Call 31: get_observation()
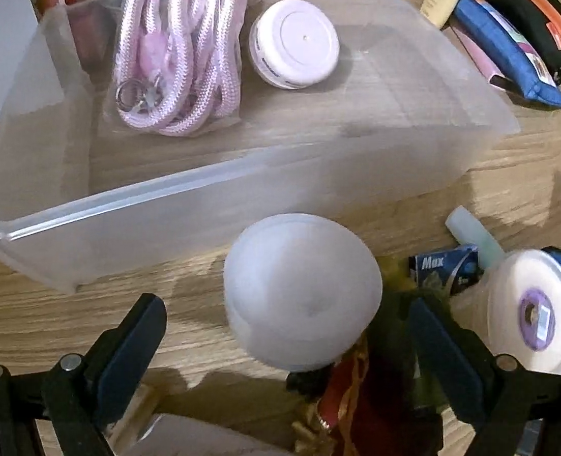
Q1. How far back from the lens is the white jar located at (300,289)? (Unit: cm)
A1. 11.6 cm.

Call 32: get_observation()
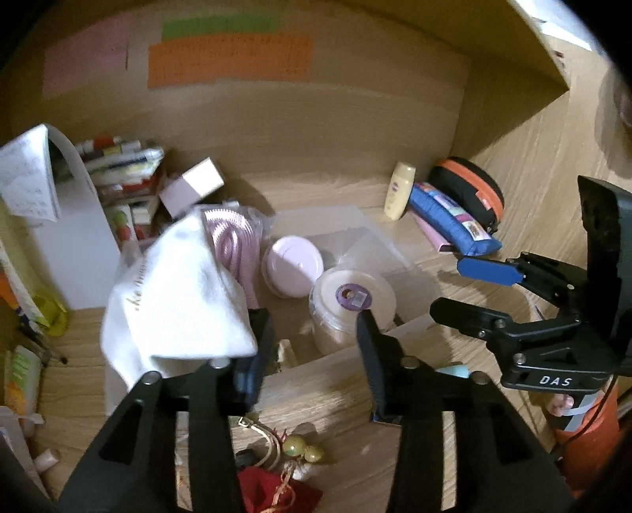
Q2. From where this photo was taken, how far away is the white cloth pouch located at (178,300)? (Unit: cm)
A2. The white cloth pouch located at (178,300) sits about 8.4 cm away.

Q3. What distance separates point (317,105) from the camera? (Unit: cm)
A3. I'd estimate 28.8 cm.

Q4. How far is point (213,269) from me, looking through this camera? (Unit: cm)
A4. Roughly 10.2 cm from the viewpoint.

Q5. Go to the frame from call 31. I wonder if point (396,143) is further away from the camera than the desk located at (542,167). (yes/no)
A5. No

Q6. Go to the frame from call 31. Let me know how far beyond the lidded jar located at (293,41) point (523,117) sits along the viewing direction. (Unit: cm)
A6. Approximately 9.5 cm.

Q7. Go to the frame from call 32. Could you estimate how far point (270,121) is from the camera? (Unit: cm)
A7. About 28.1 cm from the camera.

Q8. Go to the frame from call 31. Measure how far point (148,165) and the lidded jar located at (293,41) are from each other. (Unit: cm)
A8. About 11.7 cm apart.

